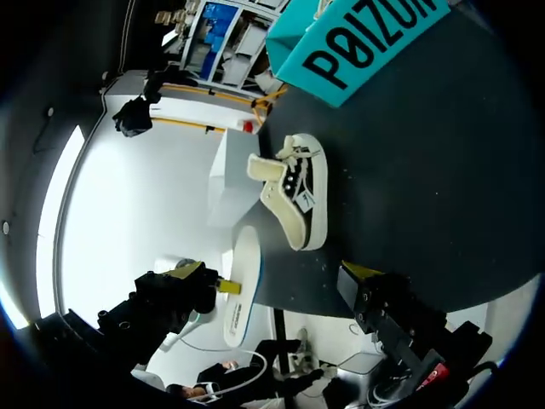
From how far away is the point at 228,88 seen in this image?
204.7 cm

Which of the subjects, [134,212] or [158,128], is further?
[158,128]

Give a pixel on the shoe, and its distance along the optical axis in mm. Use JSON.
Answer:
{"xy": [298, 192], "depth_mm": 333}

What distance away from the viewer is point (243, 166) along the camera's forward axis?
0.627 meters

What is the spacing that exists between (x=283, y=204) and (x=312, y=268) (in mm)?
153

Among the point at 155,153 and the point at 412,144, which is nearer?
the point at 412,144

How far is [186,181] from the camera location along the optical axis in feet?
5.765

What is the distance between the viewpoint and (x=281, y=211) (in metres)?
0.373

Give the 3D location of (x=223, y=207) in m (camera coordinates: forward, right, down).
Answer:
(0.676, -0.195, 0.020)

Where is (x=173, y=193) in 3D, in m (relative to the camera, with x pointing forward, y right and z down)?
(1.649, -1.039, -0.088)

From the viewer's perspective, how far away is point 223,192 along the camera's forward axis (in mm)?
580

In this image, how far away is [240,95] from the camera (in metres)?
2.232

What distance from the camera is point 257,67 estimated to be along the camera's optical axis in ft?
6.608

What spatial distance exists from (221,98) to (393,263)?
8.576 ft

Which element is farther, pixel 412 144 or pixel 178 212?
pixel 178 212

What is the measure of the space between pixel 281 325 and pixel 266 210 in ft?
5.418

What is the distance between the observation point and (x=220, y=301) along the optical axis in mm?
1501

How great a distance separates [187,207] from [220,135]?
105.9cm

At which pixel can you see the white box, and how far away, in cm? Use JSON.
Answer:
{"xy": [231, 170], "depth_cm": 59.4}
